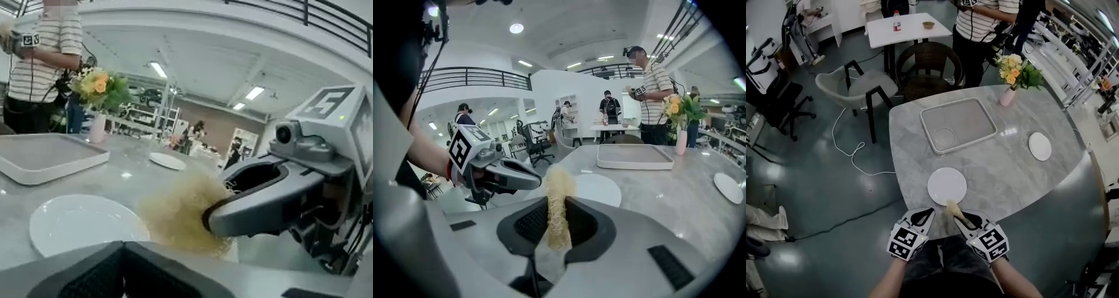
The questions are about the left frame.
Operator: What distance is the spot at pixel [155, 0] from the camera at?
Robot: 249.8 cm or so.
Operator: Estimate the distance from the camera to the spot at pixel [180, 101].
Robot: 568.6 cm, roughly.
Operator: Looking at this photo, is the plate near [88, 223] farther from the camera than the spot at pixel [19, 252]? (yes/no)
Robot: yes
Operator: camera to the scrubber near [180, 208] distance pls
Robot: It's 13.7 cm away.
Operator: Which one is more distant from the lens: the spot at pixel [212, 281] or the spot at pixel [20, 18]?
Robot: The spot at pixel [20, 18].
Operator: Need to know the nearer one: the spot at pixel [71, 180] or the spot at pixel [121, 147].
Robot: The spot at pixel [71, 180] is in front.
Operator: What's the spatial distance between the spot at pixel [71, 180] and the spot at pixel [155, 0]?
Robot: roughly 334.7 cm
